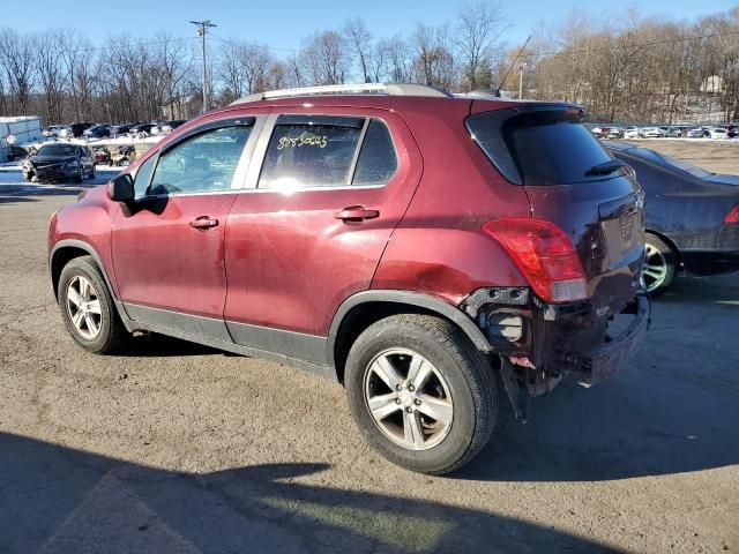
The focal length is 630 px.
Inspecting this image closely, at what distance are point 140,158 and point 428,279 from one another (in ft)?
8.70

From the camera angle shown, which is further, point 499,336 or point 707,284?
point 707,284

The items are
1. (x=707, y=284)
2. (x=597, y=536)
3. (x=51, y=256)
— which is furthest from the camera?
(x=707, y=284)

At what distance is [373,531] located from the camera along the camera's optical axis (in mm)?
2779

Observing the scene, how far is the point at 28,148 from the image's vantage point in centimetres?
4309

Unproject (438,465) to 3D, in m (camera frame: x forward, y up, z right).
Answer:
(3.18, -0.95, 0.35)

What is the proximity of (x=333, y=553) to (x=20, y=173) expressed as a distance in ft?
111

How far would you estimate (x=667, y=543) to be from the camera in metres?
2.69

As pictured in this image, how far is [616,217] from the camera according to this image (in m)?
3.27

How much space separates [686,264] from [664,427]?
3.04 metres

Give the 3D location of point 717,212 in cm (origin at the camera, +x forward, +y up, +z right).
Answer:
(597, 61, 330)

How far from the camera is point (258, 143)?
12.5ft

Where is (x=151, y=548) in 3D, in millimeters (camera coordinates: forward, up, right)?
(2676, -1154, -924)

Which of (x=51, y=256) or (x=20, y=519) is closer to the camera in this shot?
(x=20, y=519)

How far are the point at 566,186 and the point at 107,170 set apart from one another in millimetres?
33972

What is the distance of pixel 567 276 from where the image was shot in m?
2.90

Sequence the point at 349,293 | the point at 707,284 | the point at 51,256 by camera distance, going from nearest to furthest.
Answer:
1. the point at 349,293
2. the point at 51,256
3. the point at 707,284

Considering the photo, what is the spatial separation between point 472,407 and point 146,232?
101 inches

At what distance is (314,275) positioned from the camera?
11.3 ft

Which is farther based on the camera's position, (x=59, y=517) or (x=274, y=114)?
(x=274, y=114)

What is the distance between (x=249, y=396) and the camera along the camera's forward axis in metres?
4.20

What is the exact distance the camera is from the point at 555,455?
342cm

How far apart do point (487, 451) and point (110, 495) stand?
195 centimetres
